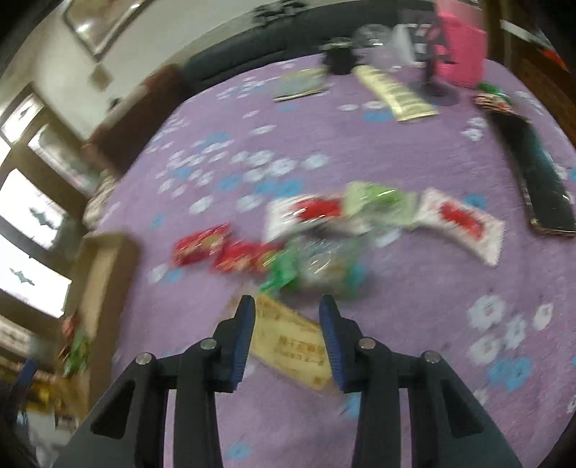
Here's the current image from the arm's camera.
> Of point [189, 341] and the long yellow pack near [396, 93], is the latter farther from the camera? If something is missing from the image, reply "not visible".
Yes.
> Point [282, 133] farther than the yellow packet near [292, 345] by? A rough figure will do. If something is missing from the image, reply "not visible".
125mm.
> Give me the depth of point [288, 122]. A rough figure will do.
254mm.
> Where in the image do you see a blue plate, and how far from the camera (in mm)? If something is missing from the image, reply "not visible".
not visible
